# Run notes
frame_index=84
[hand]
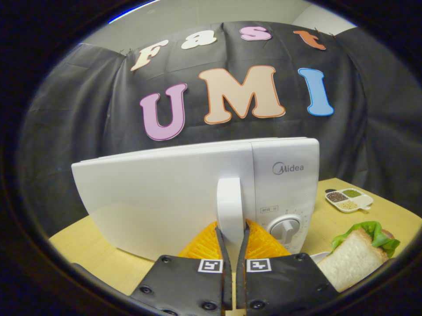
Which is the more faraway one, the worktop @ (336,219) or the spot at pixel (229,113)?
spot at pixel (229,113)

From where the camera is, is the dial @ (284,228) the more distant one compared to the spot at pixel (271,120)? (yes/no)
No

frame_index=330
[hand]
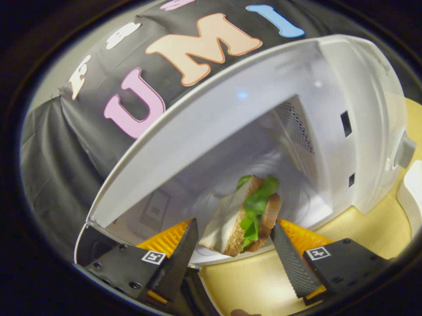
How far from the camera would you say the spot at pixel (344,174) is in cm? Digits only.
10.2

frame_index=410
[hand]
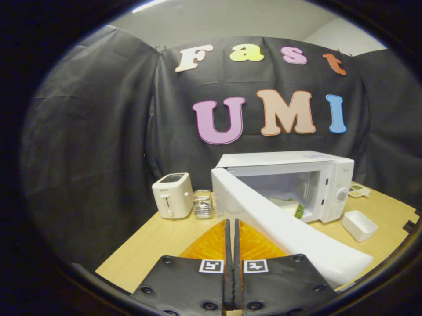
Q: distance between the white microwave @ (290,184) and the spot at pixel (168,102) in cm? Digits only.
93.0

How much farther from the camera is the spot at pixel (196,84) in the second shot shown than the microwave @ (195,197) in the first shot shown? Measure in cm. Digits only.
32.3

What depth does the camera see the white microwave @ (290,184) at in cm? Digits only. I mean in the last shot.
57.3

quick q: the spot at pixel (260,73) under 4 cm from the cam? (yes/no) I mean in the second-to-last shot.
No

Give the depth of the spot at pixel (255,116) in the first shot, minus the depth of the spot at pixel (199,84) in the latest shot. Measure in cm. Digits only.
-24.6

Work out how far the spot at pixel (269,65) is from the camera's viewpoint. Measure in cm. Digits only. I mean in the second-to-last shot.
6.0

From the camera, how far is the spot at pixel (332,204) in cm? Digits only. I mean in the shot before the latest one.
13.2

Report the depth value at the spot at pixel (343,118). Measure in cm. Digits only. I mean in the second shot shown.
7.1

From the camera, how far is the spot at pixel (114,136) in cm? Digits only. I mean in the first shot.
80.1

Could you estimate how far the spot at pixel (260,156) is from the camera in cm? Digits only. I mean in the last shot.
48.0

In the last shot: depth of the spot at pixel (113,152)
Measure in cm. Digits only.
62.0

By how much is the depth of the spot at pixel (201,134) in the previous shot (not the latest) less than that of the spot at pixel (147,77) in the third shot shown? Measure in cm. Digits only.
71.5

